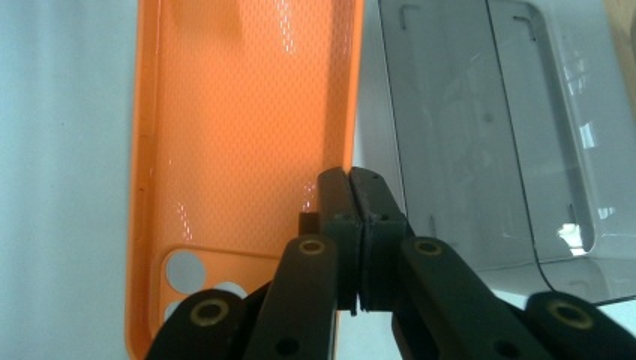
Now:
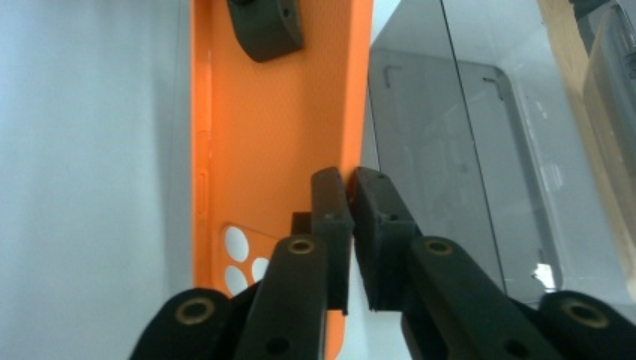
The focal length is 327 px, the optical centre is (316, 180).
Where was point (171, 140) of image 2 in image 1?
hidden
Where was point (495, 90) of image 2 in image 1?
[527, 30]
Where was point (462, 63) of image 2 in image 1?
[490, 1]
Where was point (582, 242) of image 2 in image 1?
[618, 198]
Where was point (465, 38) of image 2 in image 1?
out of view
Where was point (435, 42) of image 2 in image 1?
out of view
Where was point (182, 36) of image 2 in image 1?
out of view
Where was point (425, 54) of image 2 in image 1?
out of view
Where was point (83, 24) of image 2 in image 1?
out of view
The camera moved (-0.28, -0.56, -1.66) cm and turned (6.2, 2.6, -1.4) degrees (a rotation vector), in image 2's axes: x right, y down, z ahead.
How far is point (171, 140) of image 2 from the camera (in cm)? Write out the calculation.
Match in image 1: hidden, so can't triangulate
Depth by eye ≈ 21.5 cm
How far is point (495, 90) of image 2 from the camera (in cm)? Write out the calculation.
Match in image 1: (527, 30)
Lens distortion: small
With the camera's turn undone = (527, 30) rotated by (-6.2, -2.6, 1.4) degrees = (502, 79)
Parallax in y = 79 - 90 = -11 px
Pixels from centre = 79 - 180 = -101 px
Depth = (focal length * move down - pixels from centre * move ahead) / parallax = (327 * (-0.56) - (-101) * (-1.66)) / (-11) = (-183.12 - 167.66) / (-11) = -350.78 / (-11) = 31.9 cm
